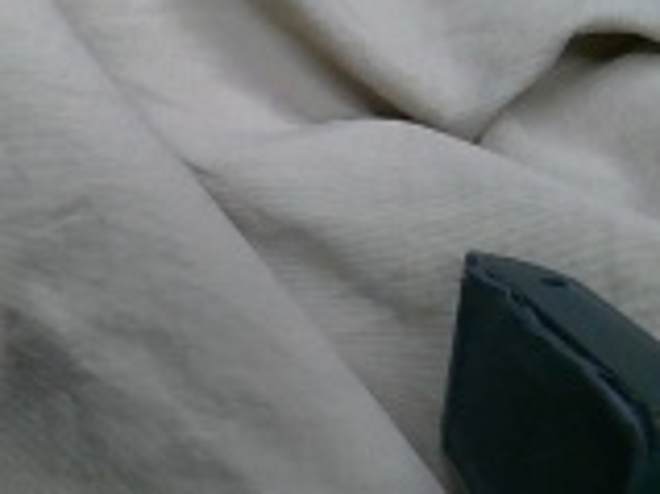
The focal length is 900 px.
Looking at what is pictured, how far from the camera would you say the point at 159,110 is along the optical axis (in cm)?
13.0

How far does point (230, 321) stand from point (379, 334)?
2.1 centimetres

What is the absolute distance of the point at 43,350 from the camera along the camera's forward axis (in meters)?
0.10

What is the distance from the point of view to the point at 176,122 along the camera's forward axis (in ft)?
0.42

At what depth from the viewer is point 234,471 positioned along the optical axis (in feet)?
0.32

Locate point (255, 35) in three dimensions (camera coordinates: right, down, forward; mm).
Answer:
(-12, -32, 140)

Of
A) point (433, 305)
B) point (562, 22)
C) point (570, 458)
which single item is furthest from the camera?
point (562, 22)

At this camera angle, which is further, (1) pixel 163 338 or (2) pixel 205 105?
(2) pixel 205 105

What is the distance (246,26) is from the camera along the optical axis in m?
0.14

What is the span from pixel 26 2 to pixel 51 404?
63 mm

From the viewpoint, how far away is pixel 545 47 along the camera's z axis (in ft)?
0.46

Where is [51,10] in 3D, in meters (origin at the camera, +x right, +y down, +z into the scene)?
(-0.041, -0.035, 0.130)

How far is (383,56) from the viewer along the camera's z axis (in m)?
0.14

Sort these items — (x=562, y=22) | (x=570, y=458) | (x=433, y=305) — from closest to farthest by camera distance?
(x=570, y=458) < (x=433, y=305) < (x=562, y=22)

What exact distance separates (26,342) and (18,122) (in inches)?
1.22

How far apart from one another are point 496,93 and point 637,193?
23 mm

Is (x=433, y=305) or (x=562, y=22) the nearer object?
(x=433, y=305)

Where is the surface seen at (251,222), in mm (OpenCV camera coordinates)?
(-11, -3, 119)

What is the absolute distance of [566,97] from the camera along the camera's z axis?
143 mm

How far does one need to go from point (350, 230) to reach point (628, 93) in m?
0.05

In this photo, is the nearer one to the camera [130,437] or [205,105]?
[130,437]

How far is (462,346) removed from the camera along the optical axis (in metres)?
0.10

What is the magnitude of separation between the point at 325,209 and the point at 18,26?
0.05 metres
